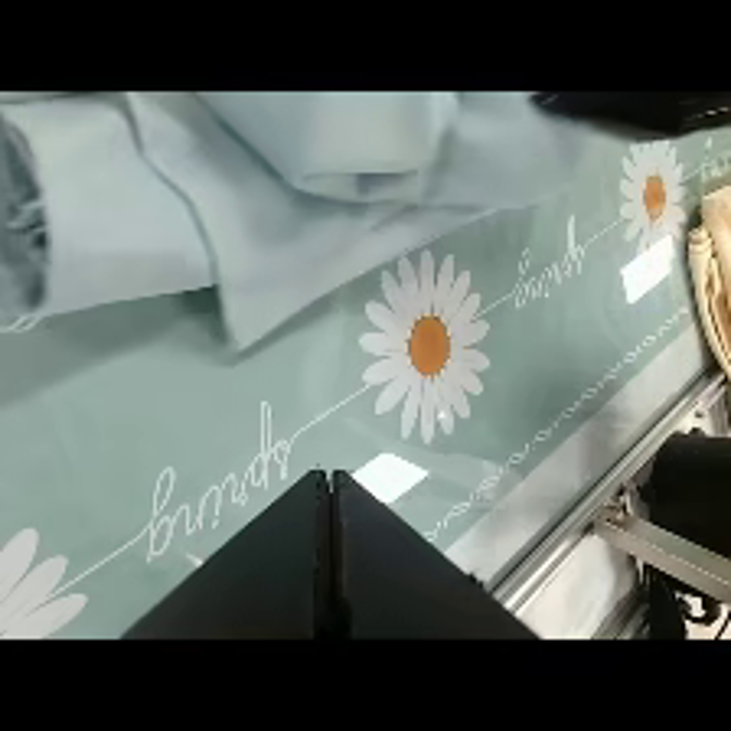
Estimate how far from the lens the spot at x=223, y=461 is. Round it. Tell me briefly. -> 39 cm from the camera.
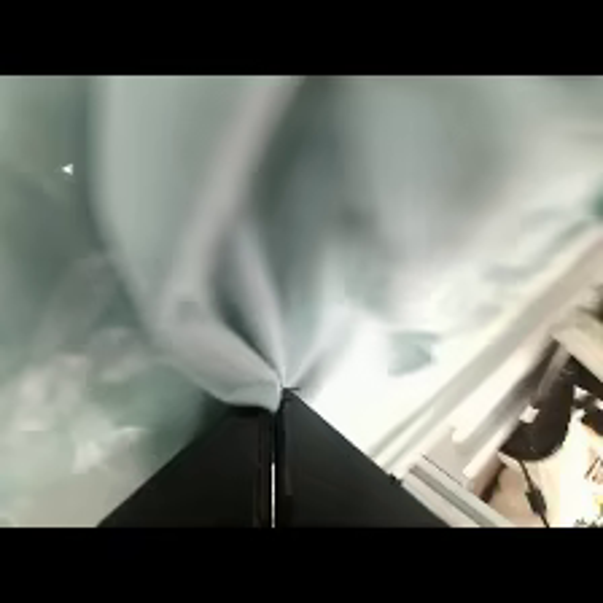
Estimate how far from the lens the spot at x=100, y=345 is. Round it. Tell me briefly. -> 14 cm from the camera.
